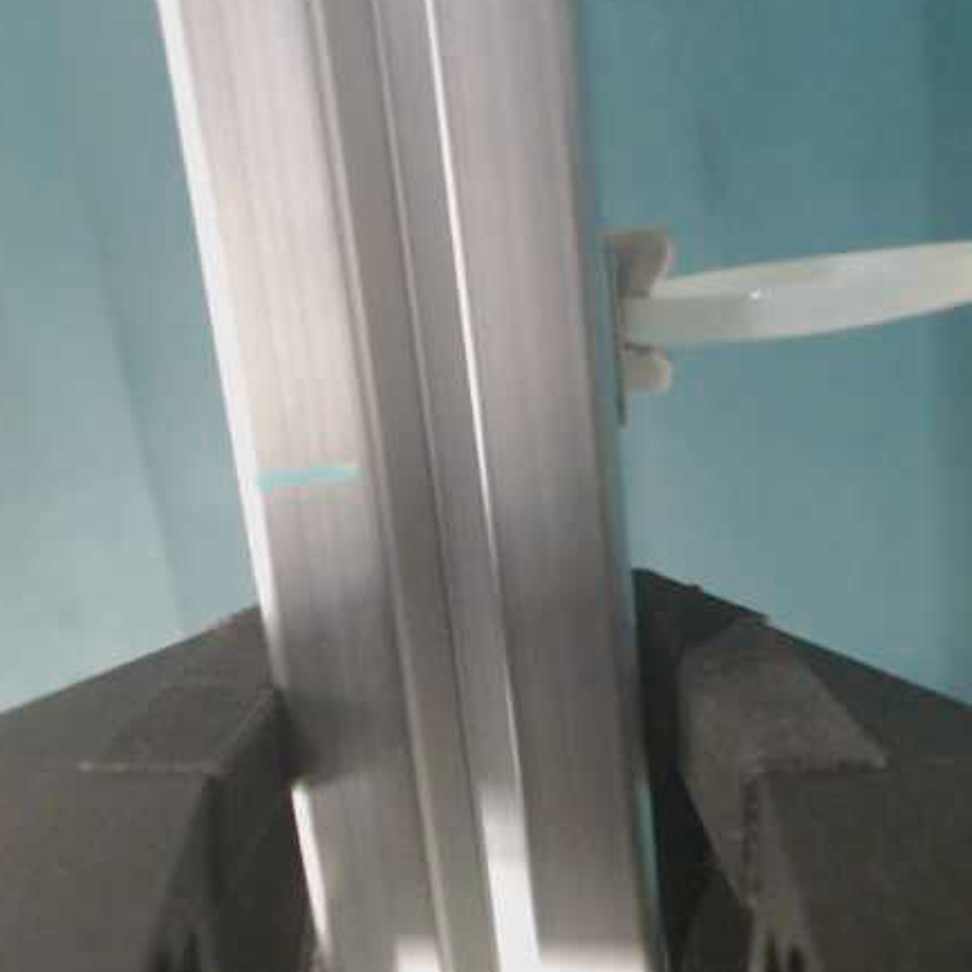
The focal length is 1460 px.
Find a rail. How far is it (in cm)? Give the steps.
Pixel: (424, 415)
Edge pixels: (244, 513), (614, 458)
Span in the image = √((614 - 244)² + (513 - 458)²) = 374 px
Real span ≈ 3.1 cm
Depth = focal length × real span / span in the image = 1460 × 3.1 / 374 = 12.1 cm
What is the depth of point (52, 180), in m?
0.484
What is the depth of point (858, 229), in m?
0.474
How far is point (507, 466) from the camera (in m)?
0.120
